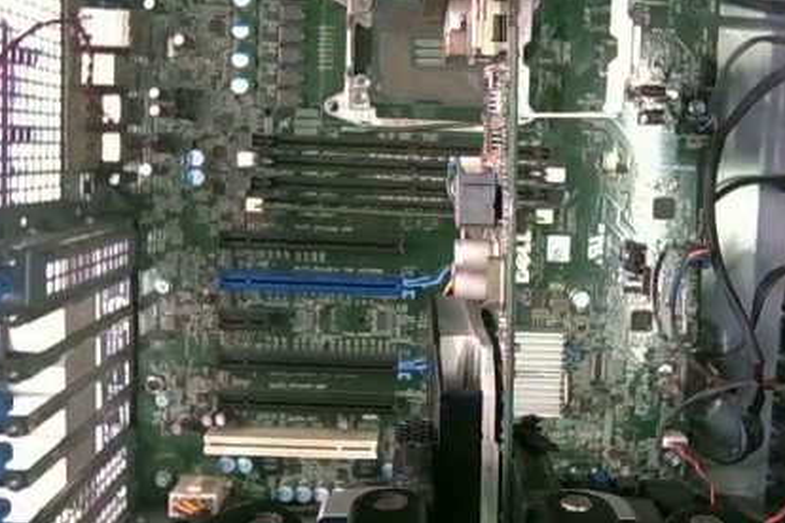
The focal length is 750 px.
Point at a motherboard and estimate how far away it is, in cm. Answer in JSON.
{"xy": [306, 175], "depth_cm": 37.0}
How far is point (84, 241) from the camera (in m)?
0.309
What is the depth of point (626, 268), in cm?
38.1
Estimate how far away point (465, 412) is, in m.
0.134
